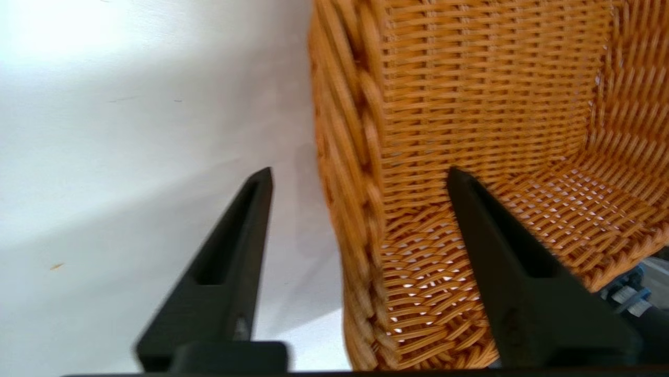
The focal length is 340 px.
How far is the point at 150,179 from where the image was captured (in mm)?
139

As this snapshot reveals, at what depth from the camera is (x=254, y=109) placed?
15.1 centimetres

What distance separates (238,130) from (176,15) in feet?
0.160

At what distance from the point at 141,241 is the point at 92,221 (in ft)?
0.066

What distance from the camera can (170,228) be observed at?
5.90 inches

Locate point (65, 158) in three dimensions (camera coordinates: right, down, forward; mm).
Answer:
(-101, -13, 123)

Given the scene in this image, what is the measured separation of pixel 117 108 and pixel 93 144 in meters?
0.016

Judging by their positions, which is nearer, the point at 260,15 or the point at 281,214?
the point at 260,15

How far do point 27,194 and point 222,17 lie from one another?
97mm

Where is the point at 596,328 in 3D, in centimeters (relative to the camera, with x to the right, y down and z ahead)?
(5.3, 2.8, 6.9)

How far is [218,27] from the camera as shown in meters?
0.132

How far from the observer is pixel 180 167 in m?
0.144

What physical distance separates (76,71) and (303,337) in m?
0.180

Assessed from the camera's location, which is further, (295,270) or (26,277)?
(295,270)

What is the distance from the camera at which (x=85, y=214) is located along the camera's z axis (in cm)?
13.2

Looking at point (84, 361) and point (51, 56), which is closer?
point (51, 56)

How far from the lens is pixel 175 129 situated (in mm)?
138

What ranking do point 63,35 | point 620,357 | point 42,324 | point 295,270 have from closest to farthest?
1. point 620,357
2. point 63,35
3. point 42,324
4. point 295,270

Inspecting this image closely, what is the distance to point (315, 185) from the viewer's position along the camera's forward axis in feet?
0.597

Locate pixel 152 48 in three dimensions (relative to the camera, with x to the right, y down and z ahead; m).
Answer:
(-0.069, -0.054, 0.124)

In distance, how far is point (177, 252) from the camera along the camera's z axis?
0.155m

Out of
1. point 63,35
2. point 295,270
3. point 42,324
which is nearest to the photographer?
point 63,35

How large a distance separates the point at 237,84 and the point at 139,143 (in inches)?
1.80
